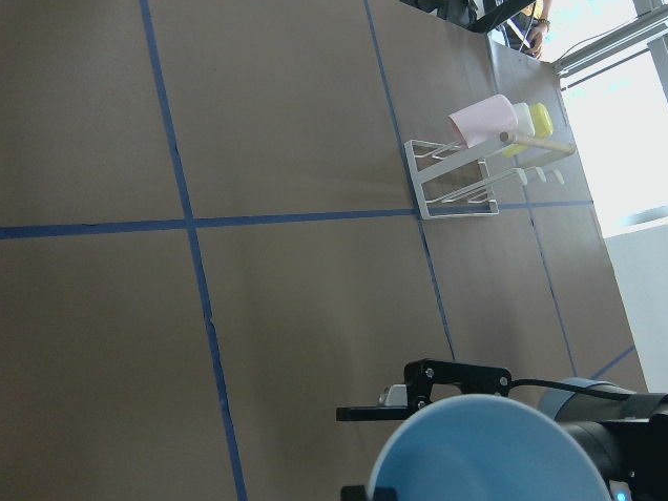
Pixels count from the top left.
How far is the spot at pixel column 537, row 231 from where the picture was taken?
The spot at pixel column 537, row 231 sits 1.058 meters from the camera.
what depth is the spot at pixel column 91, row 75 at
The photo places the spot at pixel column 91, row 75 at a depth of 0.478 meters.
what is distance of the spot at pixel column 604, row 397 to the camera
The spot at pixel column 604, row 397 has a depth from the camera of 0.422 meters.
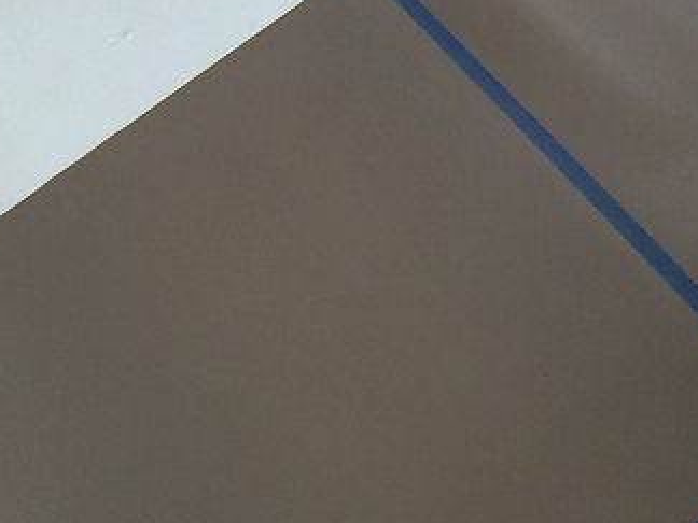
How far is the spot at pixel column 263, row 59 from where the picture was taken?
The spot at pixel column 263, row 59 sits 0.626 meters from the camera.
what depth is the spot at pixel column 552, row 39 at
The photo places the spot at pixel column 552, row 39 at a depth of 0.563 meters.
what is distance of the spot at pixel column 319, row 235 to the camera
The spot at pixel column 319, row 235 has a depth from the camera of 0.553 meters.
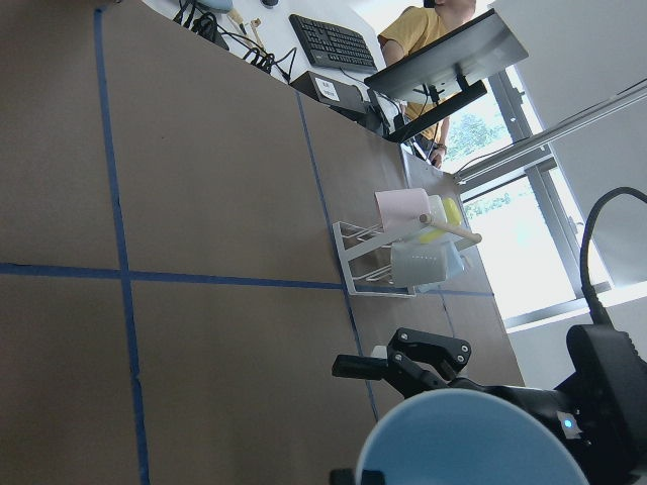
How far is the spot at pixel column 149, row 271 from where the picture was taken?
The spot at pixel column 149, row 271 sits 0.502 meters from the camera.
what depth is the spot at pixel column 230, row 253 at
The photo places the spot at pixel column 230, row 253 at a depth of 0.609 meters.
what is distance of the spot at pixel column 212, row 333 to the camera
The spot at pixel column 212, row 333 has a depth from the camera of 0.539 meters.
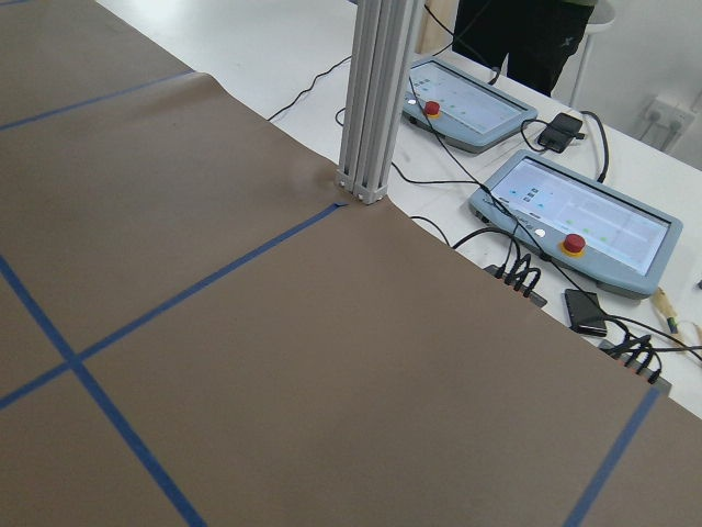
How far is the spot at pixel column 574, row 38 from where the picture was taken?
The spot at pixel column 574, row 38 sits 1.421 meters from the camera.
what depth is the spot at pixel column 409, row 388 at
The photo places the spot at pixel column 409, row 388 at a depth of 0.482 meters.
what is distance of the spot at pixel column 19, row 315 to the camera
The spot at pixel column 19, row 315 has a depth from the camera of 0.488 meters.
